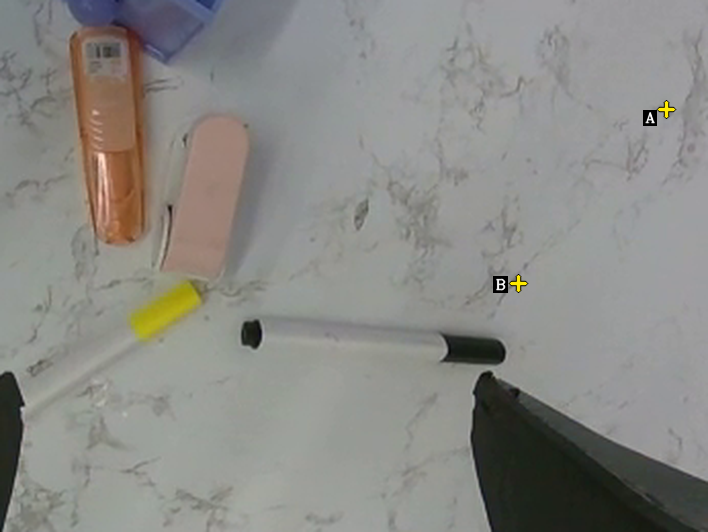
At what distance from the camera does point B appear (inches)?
15.2 in.
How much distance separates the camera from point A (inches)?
16.2 in.
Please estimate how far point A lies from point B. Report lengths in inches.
4.5 in.
